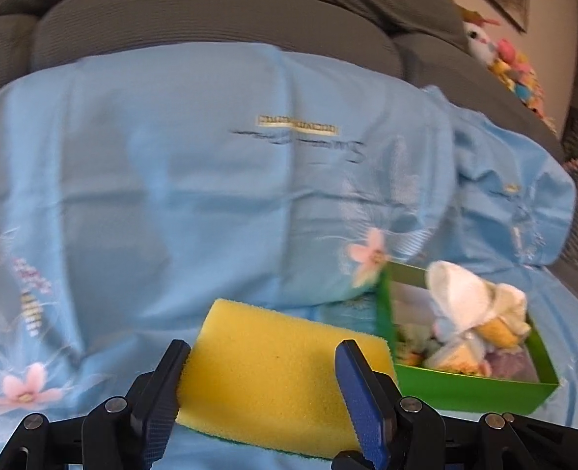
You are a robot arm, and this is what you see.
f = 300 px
How much deeper does the spot at pixel (x=358, y=285) sit in the image than the green box at (x=465, y=388)?
Answer: About 15.4 cm.
Along the viewing direction, how far away is the yellow sponge at (x=279, y=373)?
Answer: About 11.0 cm.
how far away is the green box at (x=465, y=388) from the blue floral cloth at (x=219, y=202)
Answer: About 34.7 cm.
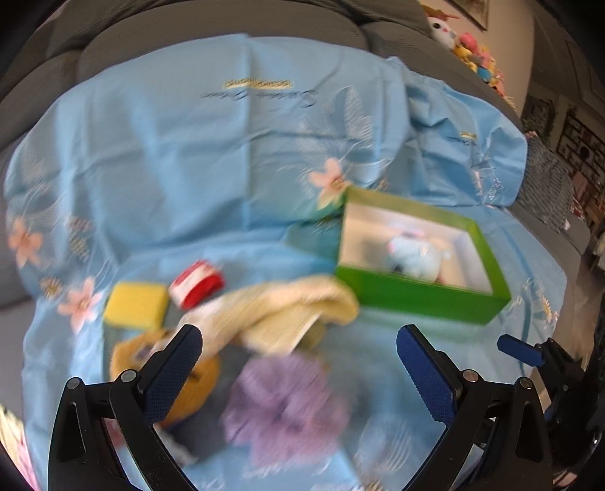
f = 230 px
How much deeper does the spot at pixel (x=211, y=75) sit in the image than the spot at pixel (x=207, y=332)?
Answer: About 5.7 cm.
Along the viewing direction, how far away is the spot at pixel (x=181, y=194)?
Answer: About 30.5 cm.
how far away is the green box at (x=416, y=295) from the spot at pixel (x=181, y=194)
Answer: About 35.0 cm.
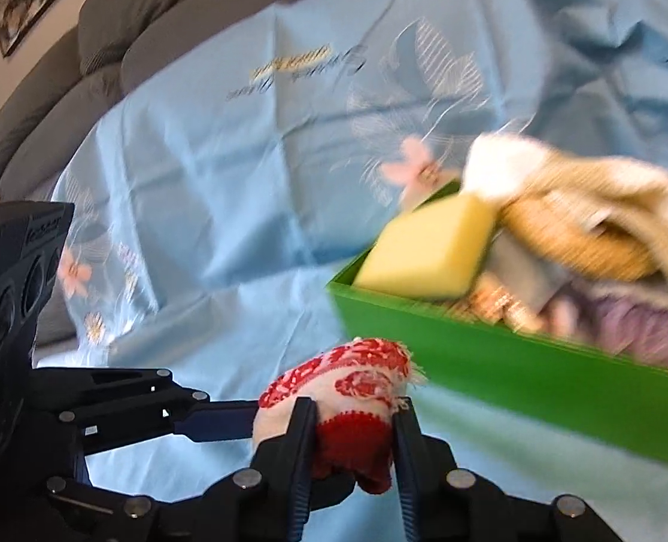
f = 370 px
How much deeper does the spot at pixel (x=464, y=152) sit in the image than the spot at pixel (x=417, y=493)?
Answer: About 27.8 cm.
Along the viewing direction, how far away is the spot at pixel (x=445, y=306)?
Answer: About 20.4 cm.
how far away is the spot at pixel (x=464, y=152) from the spot at pixel (x=417, y=493)
Answer: About 34.5 cm.
